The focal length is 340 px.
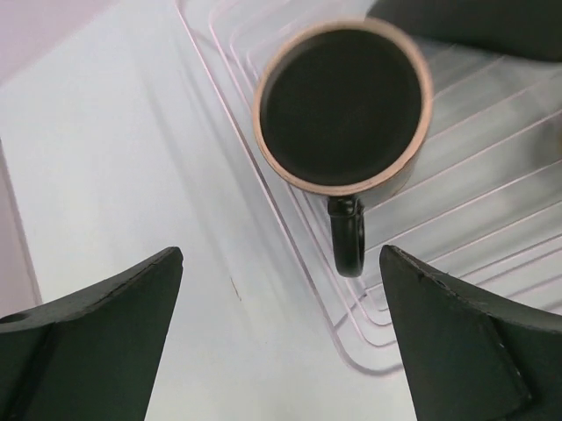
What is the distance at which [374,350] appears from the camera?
0.300 meters

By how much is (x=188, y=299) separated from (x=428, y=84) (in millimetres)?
293

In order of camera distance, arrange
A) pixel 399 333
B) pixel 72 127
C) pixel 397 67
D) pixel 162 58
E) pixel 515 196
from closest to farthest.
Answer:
pixel 399 333
pixel 397 67
pixel 515 196
pixel 162 58
pixel 72 127

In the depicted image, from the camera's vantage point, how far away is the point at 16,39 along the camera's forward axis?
0.416 m

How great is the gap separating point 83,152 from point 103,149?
0.029 m

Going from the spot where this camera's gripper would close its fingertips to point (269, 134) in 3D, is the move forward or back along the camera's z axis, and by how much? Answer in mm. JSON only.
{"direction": "forward", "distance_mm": 59}

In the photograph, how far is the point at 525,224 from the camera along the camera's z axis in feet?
0.900

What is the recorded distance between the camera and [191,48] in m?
0.379

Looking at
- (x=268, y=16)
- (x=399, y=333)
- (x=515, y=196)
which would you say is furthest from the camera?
(x=268, y=16)

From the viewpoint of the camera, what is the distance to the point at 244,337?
334 millimetres

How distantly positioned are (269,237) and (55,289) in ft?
0.908

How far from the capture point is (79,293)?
0.095 m

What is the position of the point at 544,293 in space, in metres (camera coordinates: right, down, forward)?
(0.205, 0.063, 0.267)

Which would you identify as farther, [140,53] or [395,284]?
[140,53]

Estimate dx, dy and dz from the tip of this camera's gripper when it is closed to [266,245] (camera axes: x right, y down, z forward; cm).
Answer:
(-1.5, 1.4, 18.7)

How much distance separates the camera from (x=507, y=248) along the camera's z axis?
0.908ft

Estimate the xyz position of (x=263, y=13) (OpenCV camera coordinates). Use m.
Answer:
(-0.021, -0.209, 0.356)

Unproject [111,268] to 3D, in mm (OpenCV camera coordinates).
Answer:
(-196, 63, 386)

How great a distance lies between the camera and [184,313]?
0.355 metres

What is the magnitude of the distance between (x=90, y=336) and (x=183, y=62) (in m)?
0.365

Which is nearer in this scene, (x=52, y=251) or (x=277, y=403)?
(x=277, y=403)

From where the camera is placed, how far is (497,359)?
66 mm

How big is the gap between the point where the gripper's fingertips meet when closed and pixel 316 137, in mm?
85

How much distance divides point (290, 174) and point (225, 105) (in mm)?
197

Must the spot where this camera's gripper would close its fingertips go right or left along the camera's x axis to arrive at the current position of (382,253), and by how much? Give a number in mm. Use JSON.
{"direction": "right", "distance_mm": 44}

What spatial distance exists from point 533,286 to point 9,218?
615 millimetres

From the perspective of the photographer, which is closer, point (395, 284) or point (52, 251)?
point (395, 284)
